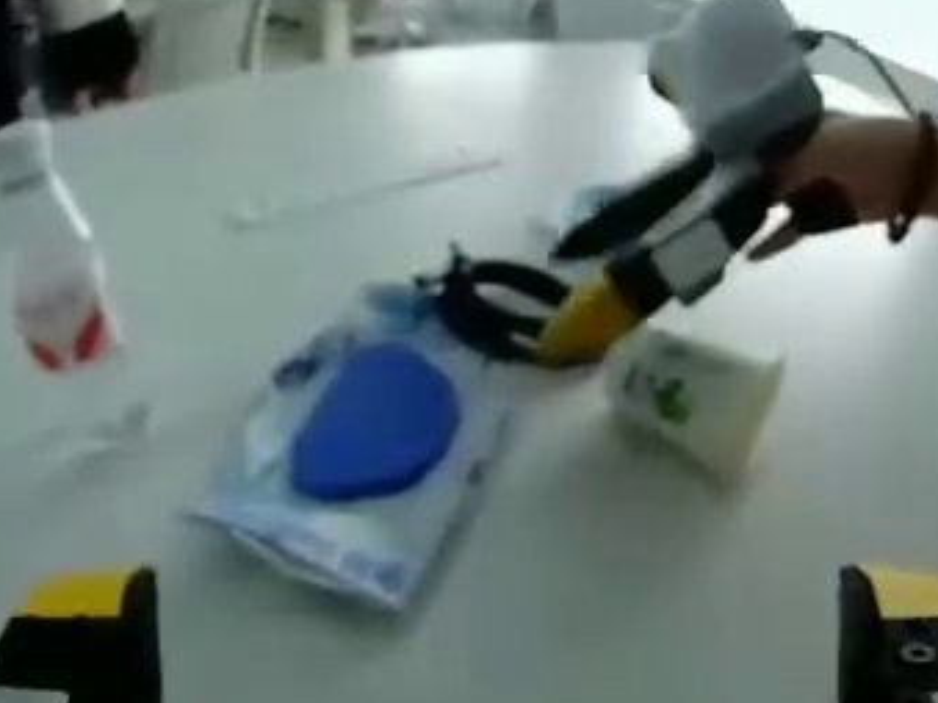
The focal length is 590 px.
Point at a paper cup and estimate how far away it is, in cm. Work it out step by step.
Location: (698, 397)
Opposite edges: (677, 449), (703, 341)
Span in pixels = √((703 − 677)² + (449 − 341)²) = 111 px
Actual span ≈ 5.5 cm
Depth = focal length × actual span ÷ span in pixels = 590 × 5.5 ÷ 111 = 29.2 cm
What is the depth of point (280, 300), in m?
0.385
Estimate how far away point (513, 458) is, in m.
0.292
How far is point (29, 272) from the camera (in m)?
0.195
